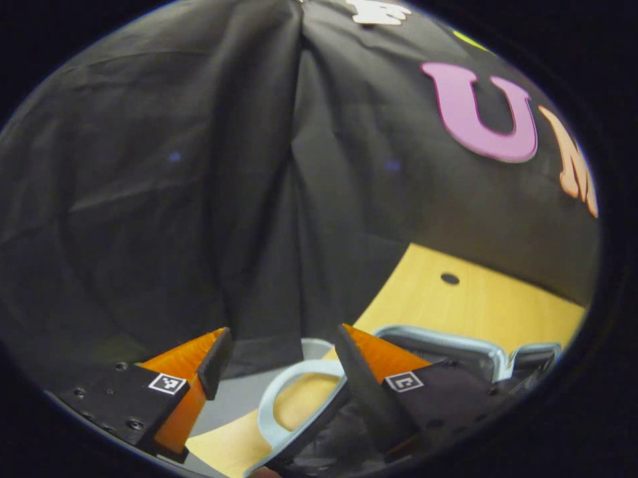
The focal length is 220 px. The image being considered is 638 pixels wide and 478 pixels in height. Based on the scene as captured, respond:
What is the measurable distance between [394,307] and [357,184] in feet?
1.295

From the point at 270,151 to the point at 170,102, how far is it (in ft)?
1.097

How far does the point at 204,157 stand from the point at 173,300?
45.7 cm

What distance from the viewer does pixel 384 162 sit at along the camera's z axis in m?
0.525

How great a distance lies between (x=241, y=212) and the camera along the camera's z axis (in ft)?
1.881

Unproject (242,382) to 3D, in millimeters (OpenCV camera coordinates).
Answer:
(-307, 731, 700)

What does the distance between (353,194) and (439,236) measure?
0.291m

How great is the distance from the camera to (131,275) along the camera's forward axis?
37.0cm

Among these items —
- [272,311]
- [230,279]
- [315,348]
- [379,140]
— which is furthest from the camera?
[315,348]

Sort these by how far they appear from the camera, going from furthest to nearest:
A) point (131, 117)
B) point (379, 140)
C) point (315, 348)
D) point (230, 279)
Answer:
point (315, 348), point (230, 279), point (379, 140), point (131, 117)

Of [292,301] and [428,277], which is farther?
[292,301]

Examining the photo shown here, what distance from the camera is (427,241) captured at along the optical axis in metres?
0.557

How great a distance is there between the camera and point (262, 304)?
0.705m

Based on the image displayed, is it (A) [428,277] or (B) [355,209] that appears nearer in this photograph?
(A) [428,277]

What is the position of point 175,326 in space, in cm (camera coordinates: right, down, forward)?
(-43.1, 31.3, 49.6)

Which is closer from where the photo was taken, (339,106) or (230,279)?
(339,106)

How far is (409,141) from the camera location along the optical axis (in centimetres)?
45.6

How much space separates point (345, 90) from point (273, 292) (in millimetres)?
770

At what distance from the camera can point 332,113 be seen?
0.522 metres

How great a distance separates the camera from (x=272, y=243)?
67.3cm

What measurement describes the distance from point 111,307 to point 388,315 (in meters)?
0.687

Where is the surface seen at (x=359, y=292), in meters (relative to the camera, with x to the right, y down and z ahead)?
(0.157, 0.223, 0.762)

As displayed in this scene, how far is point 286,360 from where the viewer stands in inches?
31.47
